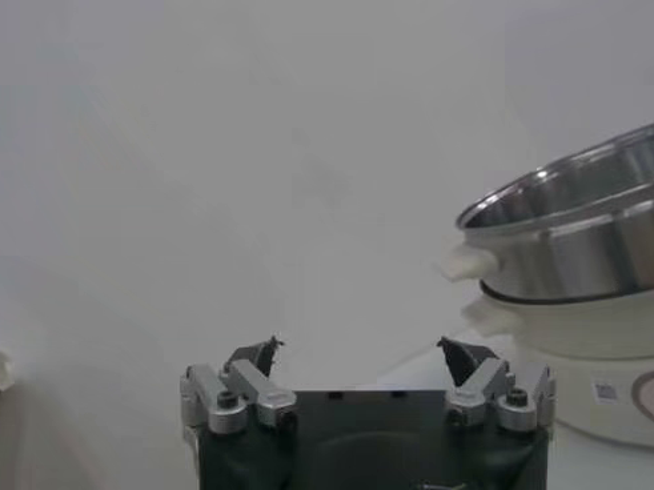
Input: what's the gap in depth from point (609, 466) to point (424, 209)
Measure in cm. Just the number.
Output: 34.8
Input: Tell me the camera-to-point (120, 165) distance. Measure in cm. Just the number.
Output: 64.8
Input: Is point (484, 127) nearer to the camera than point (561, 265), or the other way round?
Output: point (561, 265)
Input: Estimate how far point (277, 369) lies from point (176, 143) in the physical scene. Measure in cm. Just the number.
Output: 38.6
